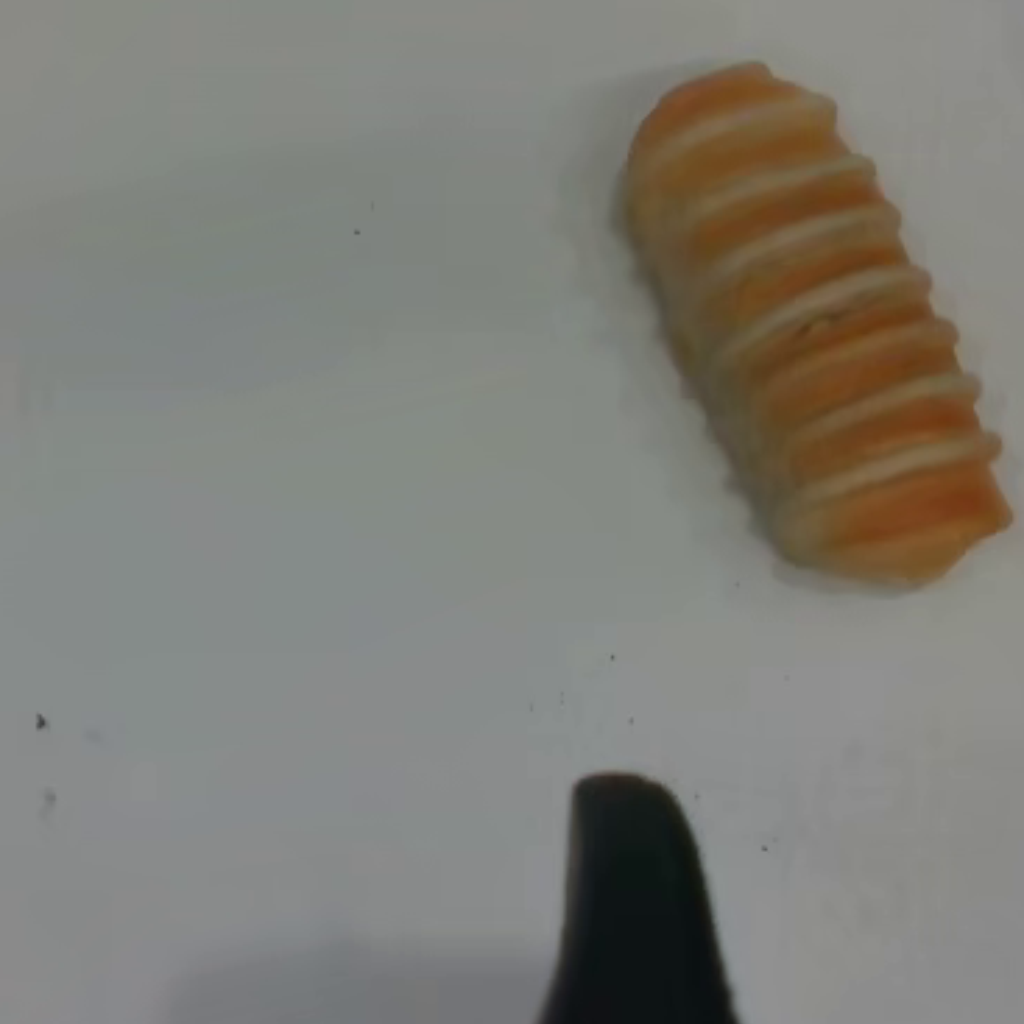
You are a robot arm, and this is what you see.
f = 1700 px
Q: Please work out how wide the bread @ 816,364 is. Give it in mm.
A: Approx. 65 mm
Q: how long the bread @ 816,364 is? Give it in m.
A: Approx. 0.147 m
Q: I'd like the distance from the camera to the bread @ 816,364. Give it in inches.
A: Approx. 16.9 in
